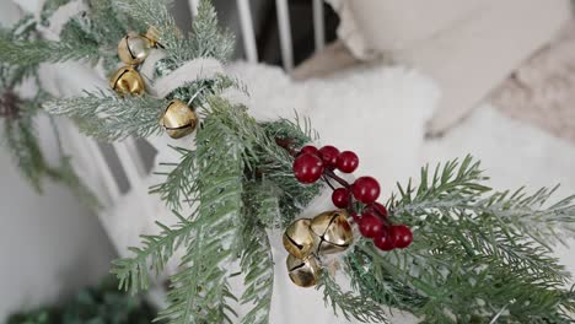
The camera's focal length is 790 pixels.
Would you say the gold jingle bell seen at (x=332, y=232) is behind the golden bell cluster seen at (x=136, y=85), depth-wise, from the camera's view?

no

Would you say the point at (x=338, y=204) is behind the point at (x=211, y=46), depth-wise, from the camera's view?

no

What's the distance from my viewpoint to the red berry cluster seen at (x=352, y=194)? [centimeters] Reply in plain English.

It's 45 cm away.

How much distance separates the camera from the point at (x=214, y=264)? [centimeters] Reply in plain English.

42 cm or so.

